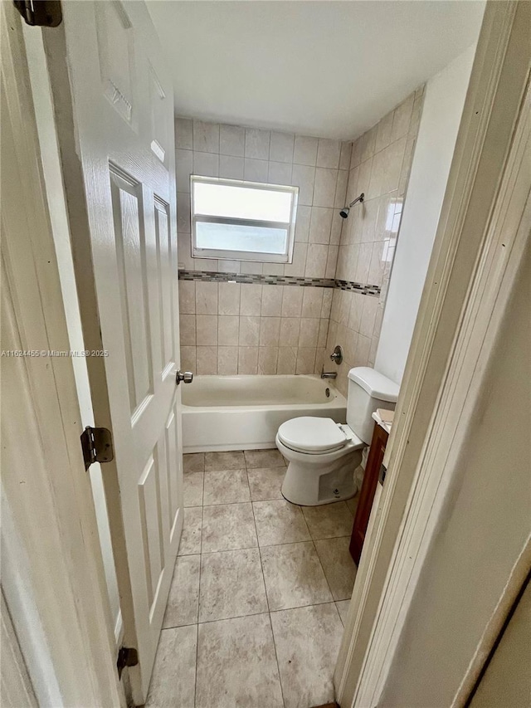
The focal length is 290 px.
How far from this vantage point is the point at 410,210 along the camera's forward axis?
5.24ft

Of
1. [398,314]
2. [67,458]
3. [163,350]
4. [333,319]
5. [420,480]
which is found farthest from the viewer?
[333,319]

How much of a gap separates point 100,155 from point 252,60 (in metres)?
1.49

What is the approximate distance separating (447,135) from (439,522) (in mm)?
1641

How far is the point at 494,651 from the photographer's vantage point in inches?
18.6

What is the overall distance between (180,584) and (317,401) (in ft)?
5.72

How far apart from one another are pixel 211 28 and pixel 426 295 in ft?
5.21

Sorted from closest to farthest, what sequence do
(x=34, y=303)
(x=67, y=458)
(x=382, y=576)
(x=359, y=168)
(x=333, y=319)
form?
(x=34, y=303) < (x=67, y=458) < (x=382, y=576) < (x=359, y=168) < (x=333, y=319)

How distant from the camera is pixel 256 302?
2527 millimetres

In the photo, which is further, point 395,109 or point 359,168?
point 359,168

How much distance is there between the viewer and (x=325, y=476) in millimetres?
1787

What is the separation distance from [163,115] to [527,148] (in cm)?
95

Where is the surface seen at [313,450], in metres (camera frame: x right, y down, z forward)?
(0.27, 0.54, 1.60)

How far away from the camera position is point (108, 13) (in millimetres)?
523

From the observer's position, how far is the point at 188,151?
214 centimetres

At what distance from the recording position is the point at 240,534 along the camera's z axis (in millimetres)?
1542

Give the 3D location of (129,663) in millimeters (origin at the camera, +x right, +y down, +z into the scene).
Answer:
(-396, 899, 832)

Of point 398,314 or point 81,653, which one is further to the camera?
point 398,314

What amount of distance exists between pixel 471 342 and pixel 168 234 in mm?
966

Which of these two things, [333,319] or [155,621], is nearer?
[155,621]

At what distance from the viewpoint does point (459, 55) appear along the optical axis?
1.30m

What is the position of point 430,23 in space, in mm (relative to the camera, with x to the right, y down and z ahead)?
(660, -1323, 1147)

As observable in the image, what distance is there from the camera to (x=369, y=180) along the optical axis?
2.03 meters
